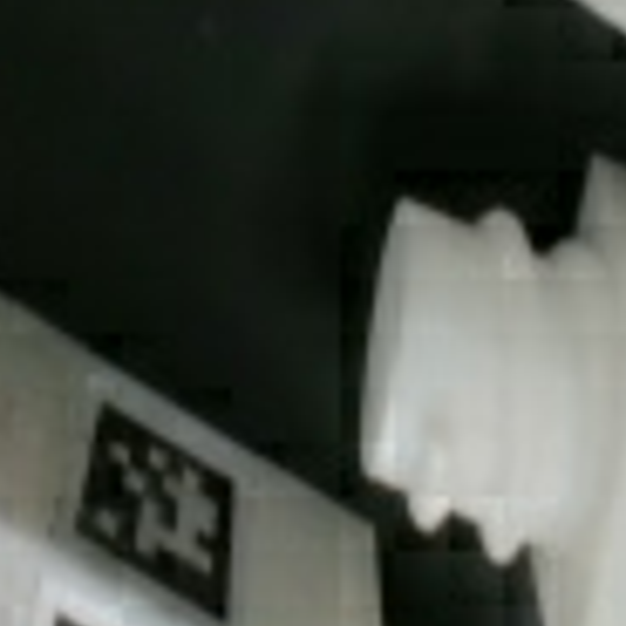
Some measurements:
does the tabletop at <432, 3> sit further than 300 millimetres away from the lens
True or false?
false
Which is farther from the spot the photo was taken from, the surface at <207, 200> or the surface at <622, 357>?
As for the surface at <207, 200> and the surface at <622, 357>, the farther away is the surface at <207, 200>.
How far off is the surface at <44, 57> from whoever took this picture?
In this image, the depth of the surface at <44, 57> is roughly 143 millimetres.
From where this photo was taken, how far away is the surface at <139, 486>?
From the viewpoint of this photo, the surface at <139, 486> is 143 millimetres away.
What's the z-distance of the surface at <398, 350> from the camera?
The camera sees the surface at <398, 350> at a depth of 127 millimetres.
Can you tell me whether the surface at <241, 193> or the surface at <425, 316> is closer to the camera?
In the depth comparison of the surface at <241, 193> and the surface at <425, 316>, the closer one is the surface at <425, 316>.
